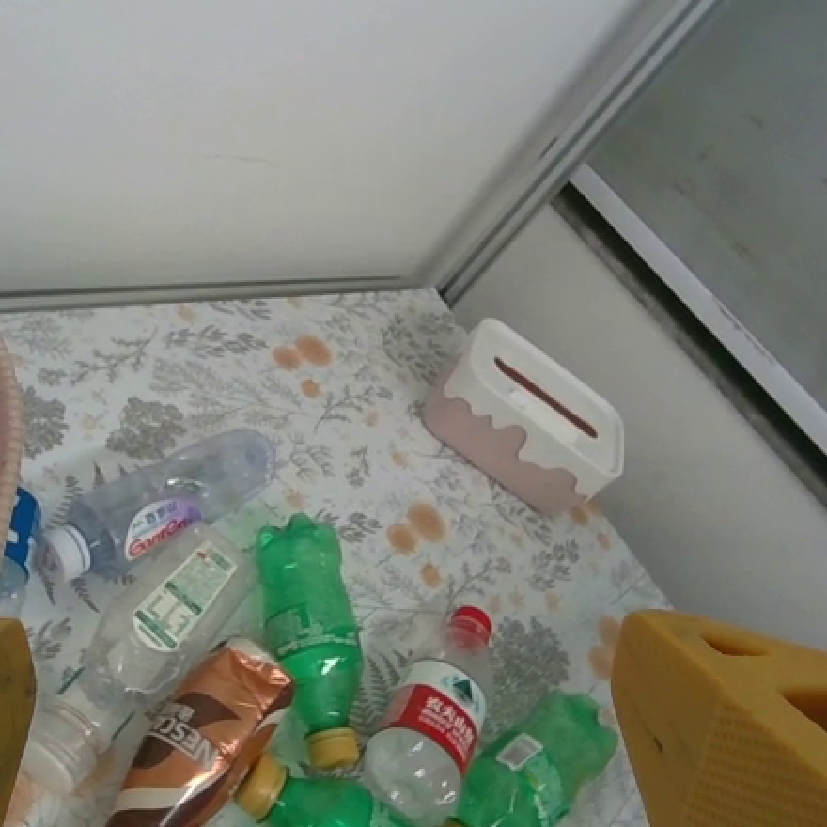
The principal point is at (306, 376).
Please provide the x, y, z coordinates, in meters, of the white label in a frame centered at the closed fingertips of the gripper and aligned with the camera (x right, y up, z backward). (-0.075, -0.097, -0.339)
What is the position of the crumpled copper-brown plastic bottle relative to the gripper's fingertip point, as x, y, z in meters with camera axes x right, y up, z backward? (-0.056, -0.153, -0.303)
